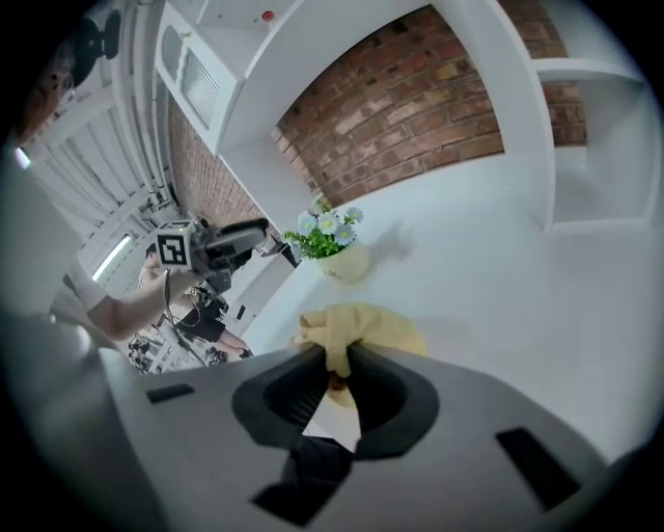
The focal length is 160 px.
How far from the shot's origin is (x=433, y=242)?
298 millimetres

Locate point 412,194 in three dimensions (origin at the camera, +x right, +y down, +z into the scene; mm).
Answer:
(238, -219, 441)

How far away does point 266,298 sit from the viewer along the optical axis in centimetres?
106.7

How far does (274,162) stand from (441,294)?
69.6cm

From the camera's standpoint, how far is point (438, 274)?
24.1 cm

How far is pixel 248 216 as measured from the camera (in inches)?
49.66

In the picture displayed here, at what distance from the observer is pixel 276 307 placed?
18.77 inches

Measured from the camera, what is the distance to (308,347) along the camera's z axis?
0.314 ft

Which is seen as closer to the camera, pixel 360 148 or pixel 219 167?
pixel 360 148

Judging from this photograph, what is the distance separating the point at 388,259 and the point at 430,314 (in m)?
0.166

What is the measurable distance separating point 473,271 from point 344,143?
581 mm

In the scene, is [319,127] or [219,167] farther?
[219,167]

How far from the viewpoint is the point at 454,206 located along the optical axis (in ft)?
1.079

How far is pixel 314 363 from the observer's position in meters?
0.087

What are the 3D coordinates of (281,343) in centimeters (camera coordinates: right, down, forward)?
(-12.9, 18.5, 33.3)

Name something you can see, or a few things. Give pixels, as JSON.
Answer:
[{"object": "flower pot", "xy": [346, 264]}]

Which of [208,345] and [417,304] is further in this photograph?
[208,345]

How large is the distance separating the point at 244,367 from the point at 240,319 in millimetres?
1918
